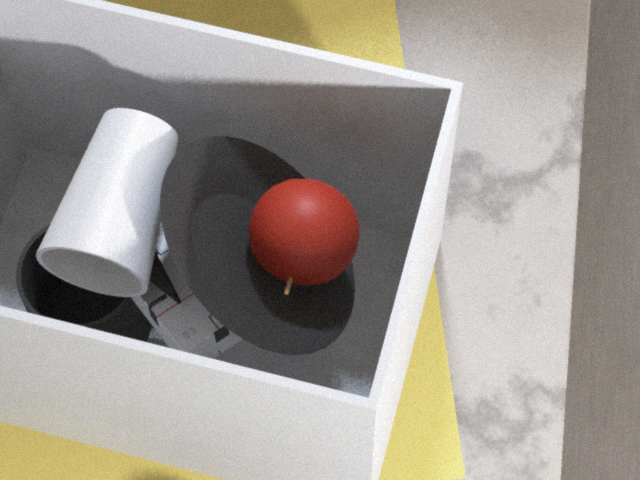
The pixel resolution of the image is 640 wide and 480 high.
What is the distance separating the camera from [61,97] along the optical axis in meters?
1.091

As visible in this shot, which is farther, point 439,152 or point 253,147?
point 253,147

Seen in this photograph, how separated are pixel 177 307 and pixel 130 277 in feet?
0.110

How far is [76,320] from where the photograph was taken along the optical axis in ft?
3.673

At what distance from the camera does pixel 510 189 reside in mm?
1164

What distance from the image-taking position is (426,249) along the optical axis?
98.9 cm

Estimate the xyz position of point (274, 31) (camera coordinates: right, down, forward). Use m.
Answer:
(-0.033, -0.151, 1.216)

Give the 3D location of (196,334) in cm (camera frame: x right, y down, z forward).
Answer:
(-7.3, 5.6, 98.7)

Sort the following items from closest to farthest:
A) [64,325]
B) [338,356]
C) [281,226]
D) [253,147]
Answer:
[64,325] < [281,226] < [253,147] < [338,356]

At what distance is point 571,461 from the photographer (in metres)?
2.048

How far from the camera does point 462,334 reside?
112.1 cm

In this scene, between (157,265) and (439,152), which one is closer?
(439,152)

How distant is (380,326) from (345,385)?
0.048 m

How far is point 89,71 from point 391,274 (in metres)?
0.248

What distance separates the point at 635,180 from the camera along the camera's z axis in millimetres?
2201

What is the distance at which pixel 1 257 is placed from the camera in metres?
1.143

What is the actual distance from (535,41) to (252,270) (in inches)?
13.37
